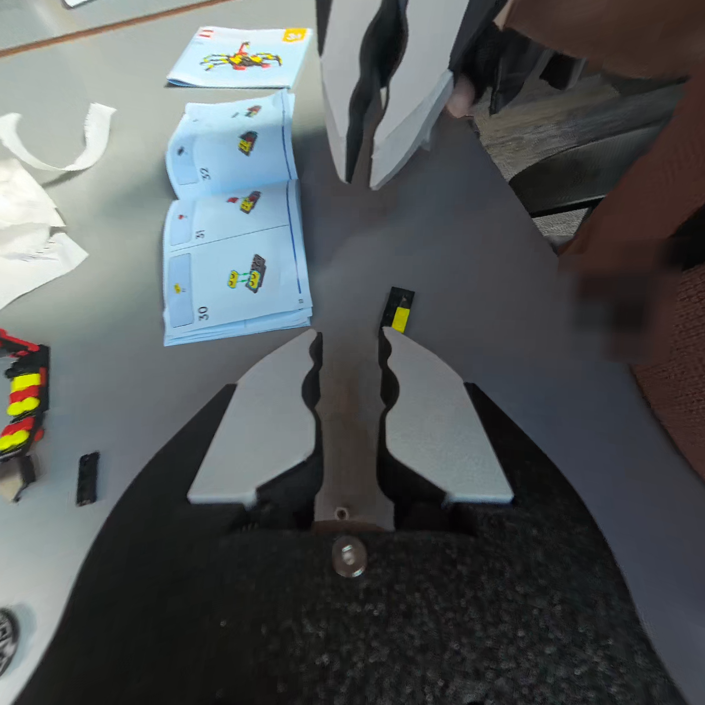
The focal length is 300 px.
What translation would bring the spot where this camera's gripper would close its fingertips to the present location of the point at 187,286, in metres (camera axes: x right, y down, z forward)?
(-0.114, -0.036, 0.062)

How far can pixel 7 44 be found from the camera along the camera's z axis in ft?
1.210

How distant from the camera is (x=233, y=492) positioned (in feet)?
0.205

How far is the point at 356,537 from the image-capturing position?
5.2cm

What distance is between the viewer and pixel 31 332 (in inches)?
8.50

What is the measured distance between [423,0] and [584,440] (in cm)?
22.5

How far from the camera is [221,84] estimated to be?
306 millimetres

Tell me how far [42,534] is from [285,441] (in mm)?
201

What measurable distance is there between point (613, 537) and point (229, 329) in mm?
245

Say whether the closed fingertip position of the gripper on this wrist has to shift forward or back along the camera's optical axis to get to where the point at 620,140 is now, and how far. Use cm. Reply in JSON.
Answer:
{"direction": "forward", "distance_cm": 23.0}

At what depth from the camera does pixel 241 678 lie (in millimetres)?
38

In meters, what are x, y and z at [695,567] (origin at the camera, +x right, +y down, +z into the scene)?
(0.161, 0.101, 0.139)

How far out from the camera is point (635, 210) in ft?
0.555

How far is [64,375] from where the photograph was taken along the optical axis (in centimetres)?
20.2

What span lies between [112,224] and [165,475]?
27.7cm

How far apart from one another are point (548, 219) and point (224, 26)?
117.1 cm

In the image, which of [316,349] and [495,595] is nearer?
[495,595]

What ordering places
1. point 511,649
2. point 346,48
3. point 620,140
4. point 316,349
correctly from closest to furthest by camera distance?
point 511,649 < point 316,349 < point 346,48 < point 620,140

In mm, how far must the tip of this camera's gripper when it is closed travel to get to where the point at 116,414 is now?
165

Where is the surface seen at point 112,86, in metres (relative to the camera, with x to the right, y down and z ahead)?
(-0.260, -0.288, 0.320)

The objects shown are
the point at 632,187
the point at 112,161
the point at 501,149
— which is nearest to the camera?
the point at 632,187

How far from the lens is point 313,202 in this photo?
240 mm

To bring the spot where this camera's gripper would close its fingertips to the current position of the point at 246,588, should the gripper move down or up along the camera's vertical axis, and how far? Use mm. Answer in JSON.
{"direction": "down", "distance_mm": 46}

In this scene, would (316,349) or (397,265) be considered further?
(397,265)

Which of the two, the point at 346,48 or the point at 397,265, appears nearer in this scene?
the point at 346,48

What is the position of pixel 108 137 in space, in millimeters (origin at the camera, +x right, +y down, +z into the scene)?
(-229, -202, 277)

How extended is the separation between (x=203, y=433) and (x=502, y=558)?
7.0cm
